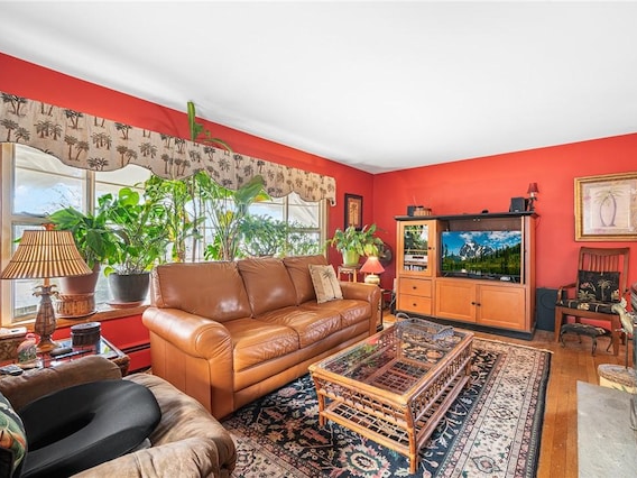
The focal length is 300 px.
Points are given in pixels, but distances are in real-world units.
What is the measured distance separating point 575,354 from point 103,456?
3.80 m

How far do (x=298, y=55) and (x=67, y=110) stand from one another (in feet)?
5.71

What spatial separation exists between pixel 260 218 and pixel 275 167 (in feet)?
2.12

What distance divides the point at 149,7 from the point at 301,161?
2624 millimetres

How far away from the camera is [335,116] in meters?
3.00

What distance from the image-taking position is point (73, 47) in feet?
6.67

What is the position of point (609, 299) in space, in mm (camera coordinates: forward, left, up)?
(3129, -3140, -645)

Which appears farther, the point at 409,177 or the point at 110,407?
the point at 409,177

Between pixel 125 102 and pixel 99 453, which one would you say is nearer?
pixel 99 453

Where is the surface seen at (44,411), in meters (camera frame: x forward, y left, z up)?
(1.03, 0.90, -0.57)

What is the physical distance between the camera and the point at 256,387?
6.75 feet

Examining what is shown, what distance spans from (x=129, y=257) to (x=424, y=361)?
2499 millimetres

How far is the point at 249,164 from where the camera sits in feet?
11.3

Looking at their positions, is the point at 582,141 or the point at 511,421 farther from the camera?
the point at 582,141

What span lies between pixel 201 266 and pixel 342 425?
165 cm

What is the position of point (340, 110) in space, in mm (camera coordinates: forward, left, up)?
(2864, -214, 1223)

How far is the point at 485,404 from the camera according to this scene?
6.71 feet

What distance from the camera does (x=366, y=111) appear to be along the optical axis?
2.88m

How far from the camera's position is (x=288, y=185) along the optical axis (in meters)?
3.88

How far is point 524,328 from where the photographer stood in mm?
3361

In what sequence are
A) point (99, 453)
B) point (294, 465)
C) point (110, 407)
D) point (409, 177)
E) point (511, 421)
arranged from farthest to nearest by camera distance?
point (409, 177), point (511, 421), point (294, 465), point (110, 407), point (99, 453)

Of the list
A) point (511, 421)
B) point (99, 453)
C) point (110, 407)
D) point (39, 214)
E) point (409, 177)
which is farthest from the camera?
point (409, 177)

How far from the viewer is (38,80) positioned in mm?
2250
